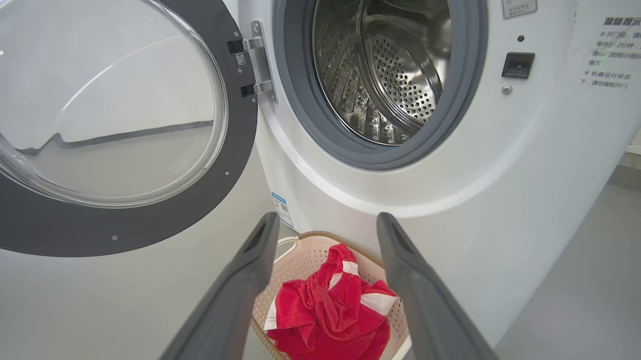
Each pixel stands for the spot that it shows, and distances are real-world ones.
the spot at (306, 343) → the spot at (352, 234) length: 8.9 in
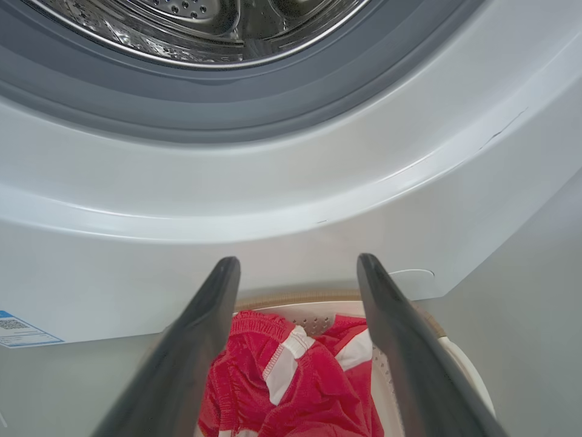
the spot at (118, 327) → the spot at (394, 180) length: 14.1 in
